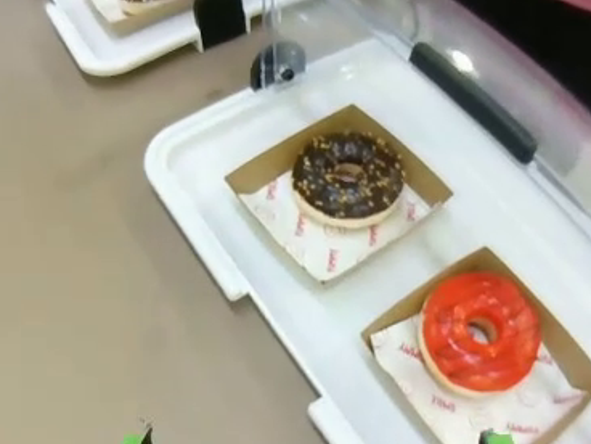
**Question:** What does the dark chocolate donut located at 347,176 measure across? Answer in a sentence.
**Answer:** The width across the dark chocolate donut located at 347,176 works out to 9.2 cm.

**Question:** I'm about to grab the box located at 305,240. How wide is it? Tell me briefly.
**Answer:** Width-wise, the box located at 305,240 comes in at 14.0 cm.

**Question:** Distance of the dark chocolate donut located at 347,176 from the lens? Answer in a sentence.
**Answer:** Relative to the camera, the dark chocolate donut located at 347,176 sits at a depth of 47.7 cm.

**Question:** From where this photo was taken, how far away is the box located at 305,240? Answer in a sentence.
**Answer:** The range from the camera to the box located at 305,240 is 47.2 cm.

